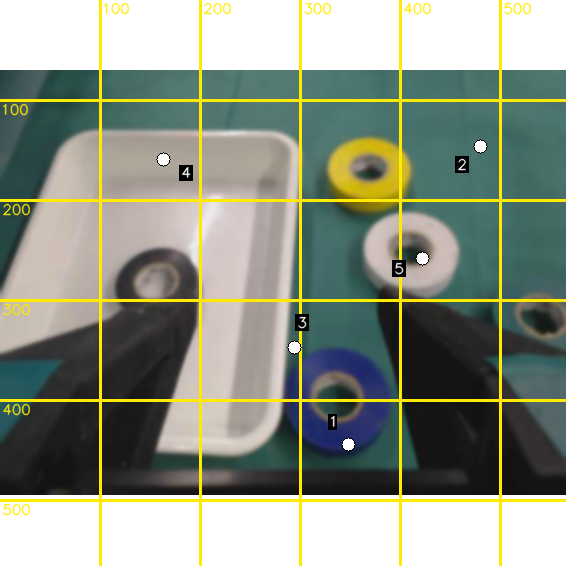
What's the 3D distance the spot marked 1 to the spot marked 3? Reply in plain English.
roughly 3.6 inches
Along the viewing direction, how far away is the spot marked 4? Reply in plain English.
The camera is 21.1 inches from the spot marked 4.
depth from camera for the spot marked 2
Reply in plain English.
The spot marked 2 sits about 21.3 inches away.
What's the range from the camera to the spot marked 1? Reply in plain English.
Looks like 15.0 inches.
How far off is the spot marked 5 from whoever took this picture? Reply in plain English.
Looks like 18.8 inches.
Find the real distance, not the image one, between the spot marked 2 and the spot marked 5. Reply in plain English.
Approximately 5.8 inches.
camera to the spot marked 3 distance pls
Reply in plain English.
About 17.4 inches from the camera.
